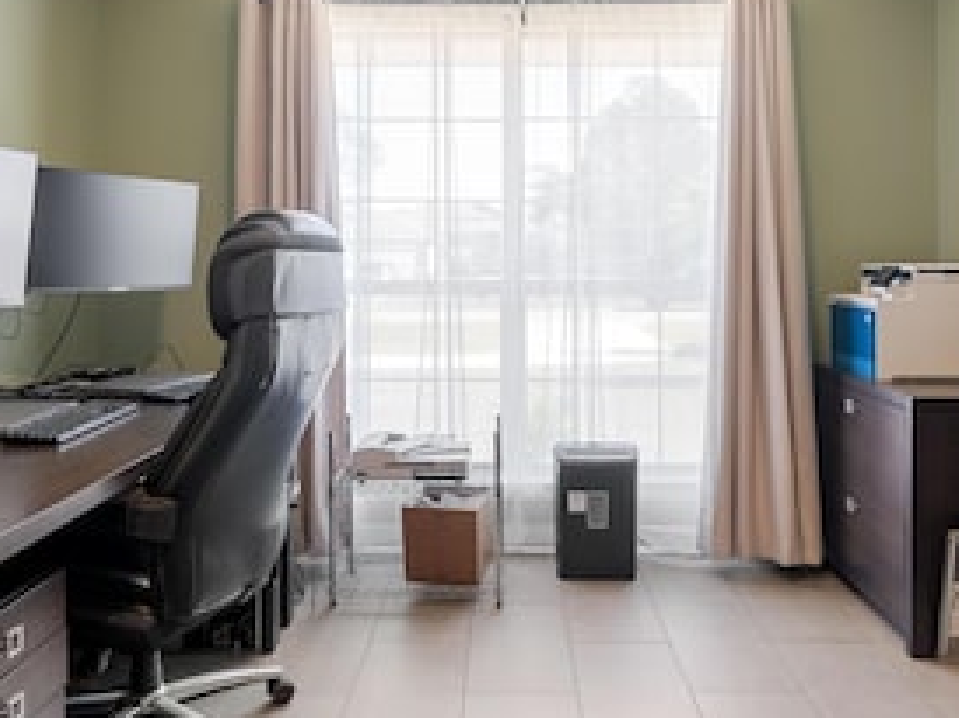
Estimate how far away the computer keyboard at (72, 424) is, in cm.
229.9
